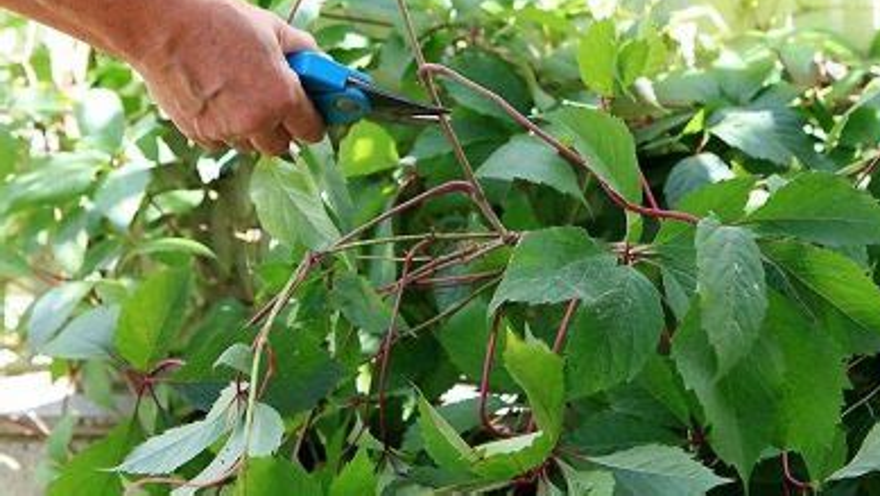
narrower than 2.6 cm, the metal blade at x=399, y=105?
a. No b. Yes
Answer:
b
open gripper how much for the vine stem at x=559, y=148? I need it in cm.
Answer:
0.5 cm
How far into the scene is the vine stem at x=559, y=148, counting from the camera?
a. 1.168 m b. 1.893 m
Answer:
a
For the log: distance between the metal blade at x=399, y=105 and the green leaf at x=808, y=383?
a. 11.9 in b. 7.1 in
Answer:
a
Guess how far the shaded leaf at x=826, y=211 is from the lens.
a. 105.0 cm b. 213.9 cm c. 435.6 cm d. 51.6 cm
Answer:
a
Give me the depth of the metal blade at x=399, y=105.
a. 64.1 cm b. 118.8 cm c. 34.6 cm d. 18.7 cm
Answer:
b
